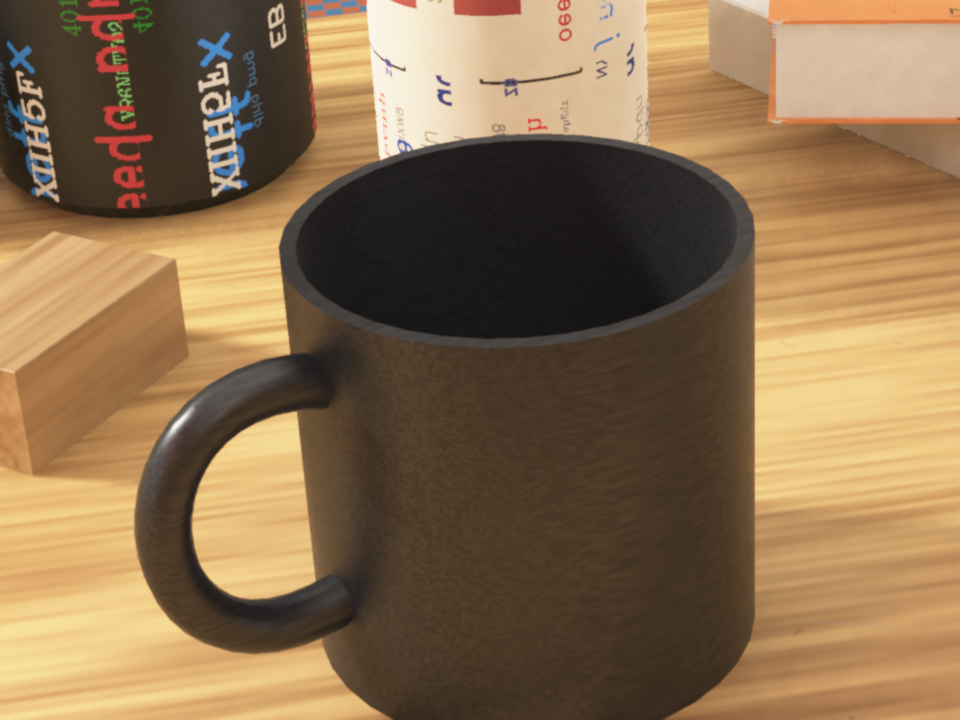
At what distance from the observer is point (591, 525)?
1.318 feet

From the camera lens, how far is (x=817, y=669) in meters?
0.439

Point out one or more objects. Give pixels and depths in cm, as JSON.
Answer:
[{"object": "block", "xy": [80, 340], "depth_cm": 51.9}]

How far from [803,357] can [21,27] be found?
0.217m

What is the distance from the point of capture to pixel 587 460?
0.395 m

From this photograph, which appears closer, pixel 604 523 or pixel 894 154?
pixel 604 523

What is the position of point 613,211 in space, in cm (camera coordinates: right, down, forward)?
(2.6, -2.9, 45.6)

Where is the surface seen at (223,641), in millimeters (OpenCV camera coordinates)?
(-45, 50, 416)

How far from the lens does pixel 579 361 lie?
386mm

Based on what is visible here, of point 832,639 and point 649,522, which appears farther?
point 832,639

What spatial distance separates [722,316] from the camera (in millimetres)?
401

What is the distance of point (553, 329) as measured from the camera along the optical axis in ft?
1.556

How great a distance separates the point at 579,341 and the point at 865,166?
0.863ft

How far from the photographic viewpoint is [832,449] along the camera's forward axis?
1.658 ft

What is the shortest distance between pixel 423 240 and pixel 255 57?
0.169 meters

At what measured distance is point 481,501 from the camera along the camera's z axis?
1.308ft

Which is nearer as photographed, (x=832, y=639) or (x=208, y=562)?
(x=832, y=639)

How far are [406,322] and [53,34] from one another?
0.583ft
